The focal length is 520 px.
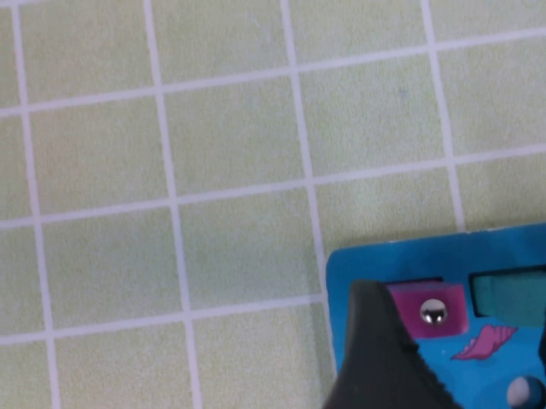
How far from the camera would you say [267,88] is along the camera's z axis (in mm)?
178

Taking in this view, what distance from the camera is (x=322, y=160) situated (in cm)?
17.4

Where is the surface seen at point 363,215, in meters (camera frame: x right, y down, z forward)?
(0.030, 0.002, 0.172)

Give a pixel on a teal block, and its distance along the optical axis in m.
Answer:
(512, 294), 0.140 m

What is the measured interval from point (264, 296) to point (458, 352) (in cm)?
6.3

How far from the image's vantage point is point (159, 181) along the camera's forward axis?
0.177 m

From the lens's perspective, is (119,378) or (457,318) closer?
(457,318)

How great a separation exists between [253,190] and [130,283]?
0.052m

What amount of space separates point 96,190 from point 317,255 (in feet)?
0.258

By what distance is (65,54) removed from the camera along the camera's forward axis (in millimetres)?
184

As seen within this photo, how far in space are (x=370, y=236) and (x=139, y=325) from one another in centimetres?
8.2

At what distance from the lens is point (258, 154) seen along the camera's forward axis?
17.6 centimetres

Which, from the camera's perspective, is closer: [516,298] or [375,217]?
[516,298]

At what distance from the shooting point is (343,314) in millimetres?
163

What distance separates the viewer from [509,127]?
0.562 ft

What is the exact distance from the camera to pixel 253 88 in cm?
17.8

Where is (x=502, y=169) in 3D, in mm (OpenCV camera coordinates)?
(75, -13, 170)
